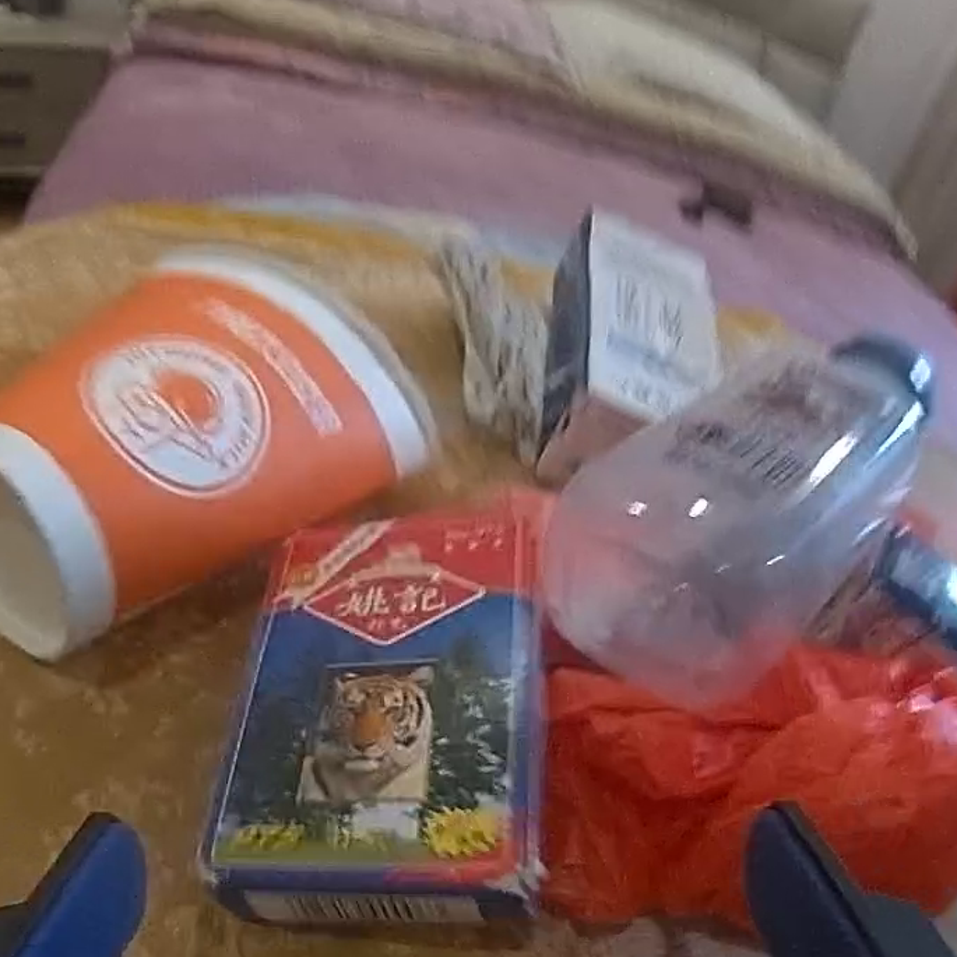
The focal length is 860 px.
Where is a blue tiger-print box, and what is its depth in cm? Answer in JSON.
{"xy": [383, 760], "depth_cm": 15.5}
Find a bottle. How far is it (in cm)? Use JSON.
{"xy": [695, 552], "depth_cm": 16.9}
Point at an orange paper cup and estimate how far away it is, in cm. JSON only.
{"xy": [221, 407], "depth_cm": 18.5}
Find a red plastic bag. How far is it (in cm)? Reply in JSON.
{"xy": [887, 748], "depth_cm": 15.6}
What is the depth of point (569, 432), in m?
0.25
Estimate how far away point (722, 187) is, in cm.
150.9
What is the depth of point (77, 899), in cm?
8.9
